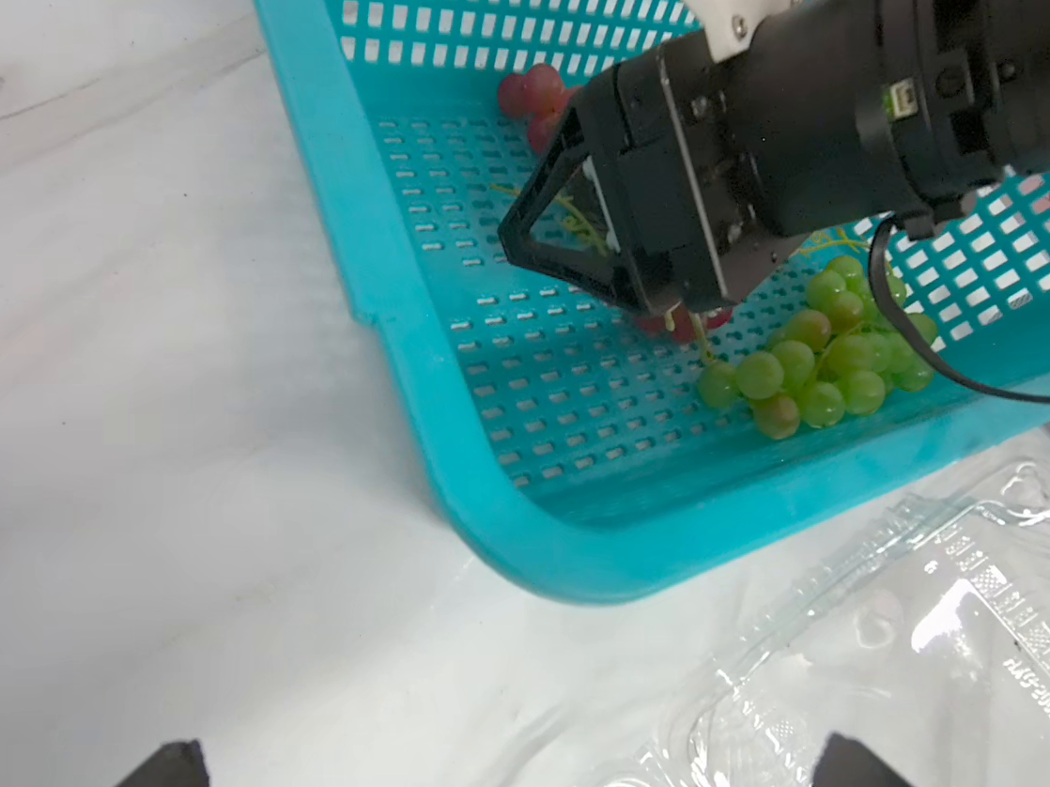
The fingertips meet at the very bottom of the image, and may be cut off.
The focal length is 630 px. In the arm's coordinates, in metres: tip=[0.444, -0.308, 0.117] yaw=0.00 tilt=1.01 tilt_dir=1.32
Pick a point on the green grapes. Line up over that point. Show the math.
Green grapes: at (803, 360)
Where the gripper would land: (385, 784)
Gap right in the image ≈ 0.152 m
Gap up in the image ≈ 0.144 m
Image right, in the arm's axes = (cos(yaw), sin(yaw)) = (cos(0.00), sin(0.00)) = (1.000, 0.000)
Image up, in the arm's axes = (-sin(yaw), cos(yaw)) = (0.000, 1.000)
Move = gap right × image right + gap up × image up = 0.152 × (1.000, 0.000) + 0.144 × (0.000, 1.000) = (0.152, 0.144) m
New position = tip + move = (0.444, -0.308) + (0.152, 0.144) = (0.596, -0.164) m
Length of the move = √(0.152² + 0.144²) = 0.209 m
Lined up already (within 0.02 m)? 0.209 ≥ 0.02, so no
